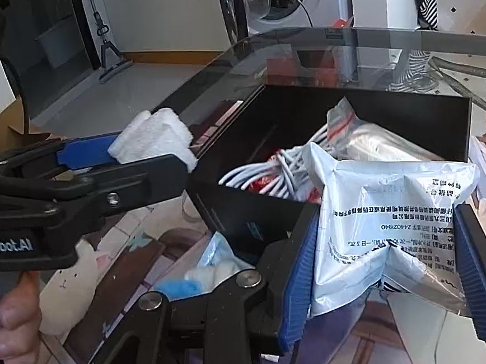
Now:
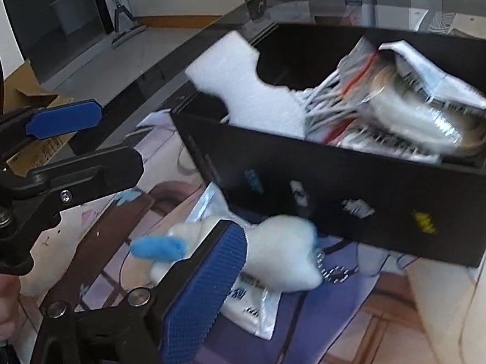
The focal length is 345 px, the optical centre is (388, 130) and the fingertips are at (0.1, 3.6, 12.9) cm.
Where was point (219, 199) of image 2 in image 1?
[225, 246]
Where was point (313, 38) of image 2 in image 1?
[299, 97]
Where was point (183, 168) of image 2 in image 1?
[188, 216]
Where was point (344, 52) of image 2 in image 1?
[326, 108]
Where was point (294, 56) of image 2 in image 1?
[282, 109]
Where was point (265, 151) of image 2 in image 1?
[262, 207]
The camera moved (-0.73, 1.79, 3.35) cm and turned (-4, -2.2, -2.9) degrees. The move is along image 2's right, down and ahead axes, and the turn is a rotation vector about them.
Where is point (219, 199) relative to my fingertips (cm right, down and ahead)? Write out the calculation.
Same point in image 1: (225, 246)
Lens distortion: too large to triangulate
Depth: about 18.9 cm
Right of the camera: about -10.3 cm
Down from the camera: about 4.3 cm
From the fingertips = (right, down, depth) - fingertips = (-10.3, 4.3, 18.9) - (0.1, 3.6, 12.9) = (-10.4, 0.7, 6.0) cm
Would closing now pinch that exact spot? no
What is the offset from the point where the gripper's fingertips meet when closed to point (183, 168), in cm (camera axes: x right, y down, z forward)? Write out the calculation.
Same point in image 1: (188, 216)
Lens distortion: too large to triangulate
Depth: about 23.3 cm
Right of the camera: about -16.0 cm
Down from the camera: about 3.0 cm
From the fingertips = (right, down, depth) - fingertips = (-16.0, 3.0, 23.3) - (0.1, 3.6, 12.9) = (-16.1, -0.6, 10.4) cm
Would closing now pinch that exact spot? no
